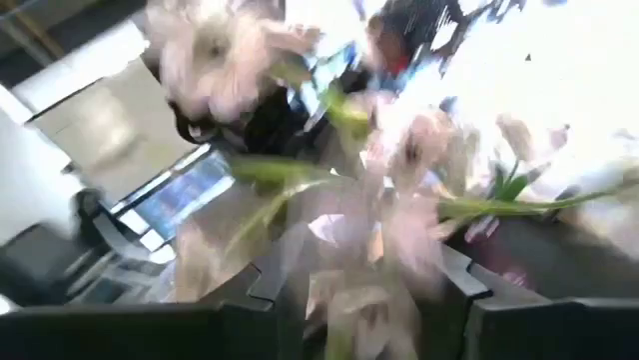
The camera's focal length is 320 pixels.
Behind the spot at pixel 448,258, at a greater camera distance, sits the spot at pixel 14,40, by 2.77 meters.
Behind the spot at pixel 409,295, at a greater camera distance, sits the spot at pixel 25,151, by 2.66 meters.
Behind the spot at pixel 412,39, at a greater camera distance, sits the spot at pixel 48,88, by 0.67 meters.
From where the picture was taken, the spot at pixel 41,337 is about 0.04 meters away.
